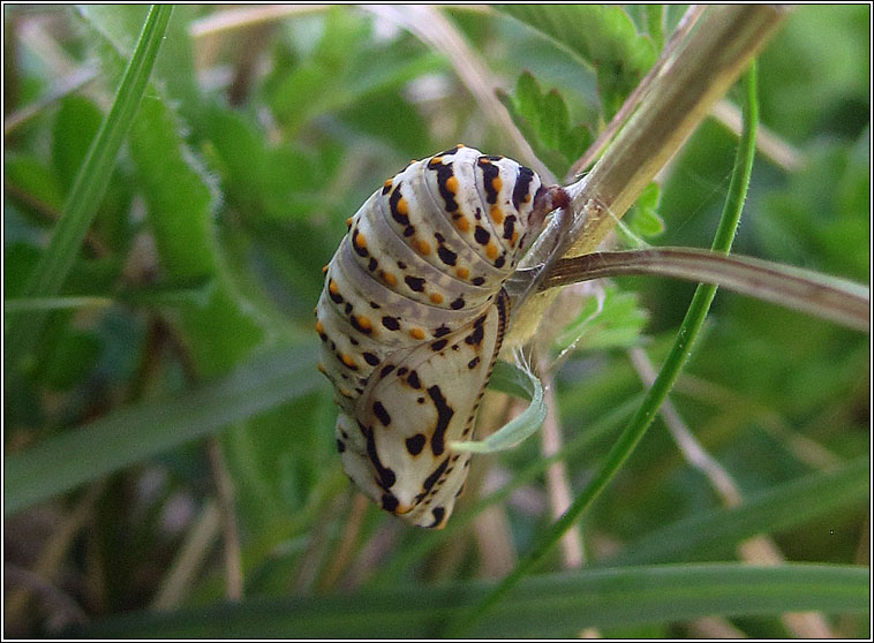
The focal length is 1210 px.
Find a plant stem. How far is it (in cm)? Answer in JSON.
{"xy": [89, 188], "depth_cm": 5.6}
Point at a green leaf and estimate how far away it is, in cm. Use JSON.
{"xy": [185, 232], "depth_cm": 6.5}
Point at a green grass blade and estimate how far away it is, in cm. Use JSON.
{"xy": [663, 376], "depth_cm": 4.8}
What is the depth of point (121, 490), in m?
0.077
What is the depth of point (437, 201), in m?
0.048
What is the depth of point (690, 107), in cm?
4.2
